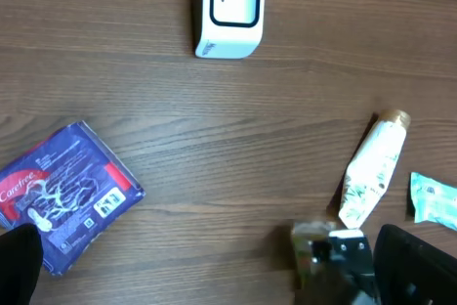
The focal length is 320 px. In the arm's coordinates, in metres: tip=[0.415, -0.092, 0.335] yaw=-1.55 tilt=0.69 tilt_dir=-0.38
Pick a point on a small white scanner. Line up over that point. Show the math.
Small white scanner: pixel (228, 0)
Where the gripper would land: (124, 197)
Gap right in the image ≈ 0.118 m
Gap up in the image ≈ 0.258 m
Image right, in the arm's axes = (cos(yaw), sin(yaw)) = (cos(-1.55), sin(-1.55)) = (0.021, -1.000)
Image up, in the arm's axes = (-sin(yaw), cos(yaw)) = (1.000, 0.021)
Move = gap right × image right + gap up × image up = 0.118 × (0.021, -1.000) + 0.258 × (1.000, 0.021) = (0.260, -0.113) m
New position = tip + move = (0.415, -0.092) + (0.260, -0.113) = (0.675, -0.205) m
Distance to move = √(0.260² + (-0.113)²) = 0.283 m
Lined up before moving (within 0.02 m)? 0.283 ≥ 0.02, so no
